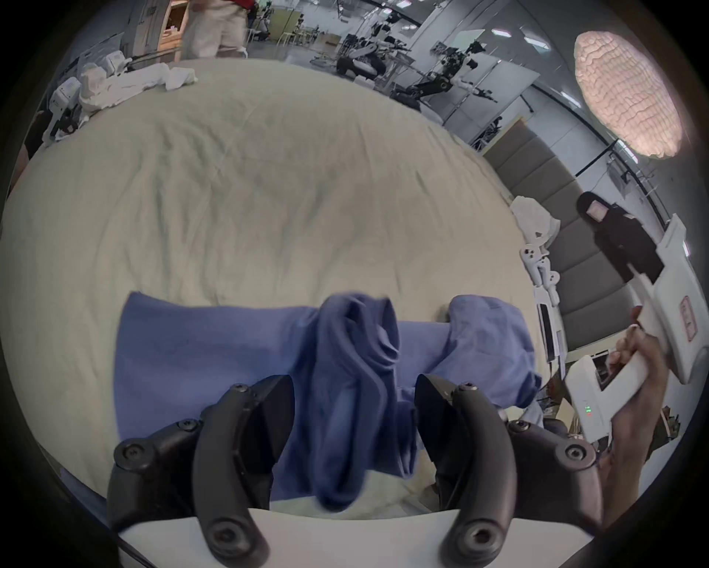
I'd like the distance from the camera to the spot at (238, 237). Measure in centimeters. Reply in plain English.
The estimated depth of the spot at (238, 237) from the camera is 15.4cm.
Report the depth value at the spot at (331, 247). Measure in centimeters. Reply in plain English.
The distance from the camera to the spot at (331, 247) is 19.2cm.
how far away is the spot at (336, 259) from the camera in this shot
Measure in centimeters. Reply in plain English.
Measured from the camera, the spot at (336, 259) is 19.0cm away.
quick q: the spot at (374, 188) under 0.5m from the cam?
yes
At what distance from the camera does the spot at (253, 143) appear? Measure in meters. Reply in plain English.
The range from the camera to the spot at (253, 143) is 0.198m.
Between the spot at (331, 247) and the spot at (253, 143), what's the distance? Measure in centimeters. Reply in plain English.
The Euclidean distance from the spot at (331, 247) to the spot at (253, 143) measures 17.1cm.
